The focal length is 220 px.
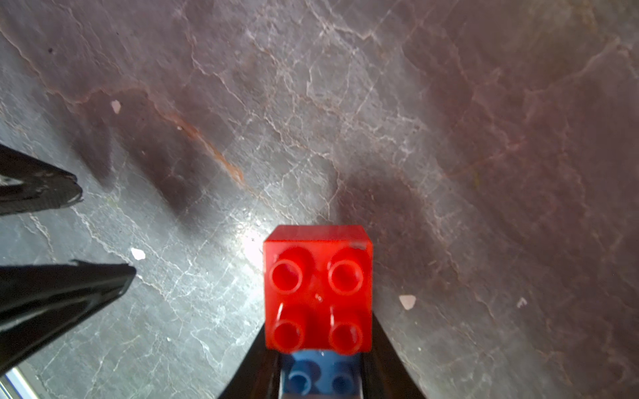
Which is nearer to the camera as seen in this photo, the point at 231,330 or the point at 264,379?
the point at 264,379

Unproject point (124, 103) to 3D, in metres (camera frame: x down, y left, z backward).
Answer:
(-0.048, 0.106, -0.124)

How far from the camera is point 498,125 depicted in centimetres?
11.2

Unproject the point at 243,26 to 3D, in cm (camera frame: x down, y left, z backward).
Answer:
(-8.1, 3.7, -11.5)

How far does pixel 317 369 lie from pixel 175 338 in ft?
0.37

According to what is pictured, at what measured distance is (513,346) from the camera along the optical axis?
0.405ft

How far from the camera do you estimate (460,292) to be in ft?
0.40

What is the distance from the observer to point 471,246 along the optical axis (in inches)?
4.69

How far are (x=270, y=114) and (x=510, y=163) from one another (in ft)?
0.41

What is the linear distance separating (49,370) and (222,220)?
0.508 feet

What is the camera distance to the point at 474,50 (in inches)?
4.29

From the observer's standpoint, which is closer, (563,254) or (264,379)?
(264,379)

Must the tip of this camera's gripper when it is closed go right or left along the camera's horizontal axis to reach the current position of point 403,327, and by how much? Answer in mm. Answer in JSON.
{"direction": "right", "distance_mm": 49}

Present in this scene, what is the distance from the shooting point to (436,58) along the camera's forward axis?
11.0cm

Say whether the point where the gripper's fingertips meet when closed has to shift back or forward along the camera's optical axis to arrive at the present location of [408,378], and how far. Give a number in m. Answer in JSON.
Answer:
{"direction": "back", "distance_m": 0.034}

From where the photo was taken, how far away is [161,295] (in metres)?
0.14

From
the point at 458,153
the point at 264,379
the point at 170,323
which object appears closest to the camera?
the point at 264,379

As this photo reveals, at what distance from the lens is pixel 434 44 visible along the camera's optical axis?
0.11 metres

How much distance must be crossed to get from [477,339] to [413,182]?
0.09 metres

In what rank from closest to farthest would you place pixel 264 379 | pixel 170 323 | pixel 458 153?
1. pixel 264 379
2. pixel 458 153
3. pixel 170 323

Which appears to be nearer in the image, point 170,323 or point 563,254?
point 563,254

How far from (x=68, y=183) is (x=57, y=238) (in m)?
0.05

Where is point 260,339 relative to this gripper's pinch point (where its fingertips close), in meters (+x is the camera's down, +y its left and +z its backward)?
(-0.006, 0.019, 0.020)

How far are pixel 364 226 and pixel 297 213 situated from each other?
0.04 meters

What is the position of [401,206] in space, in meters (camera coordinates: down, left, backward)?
(0.005, -0.046, -0.120)

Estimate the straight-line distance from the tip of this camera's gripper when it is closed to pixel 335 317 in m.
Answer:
0.04

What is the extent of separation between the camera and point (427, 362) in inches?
5.04
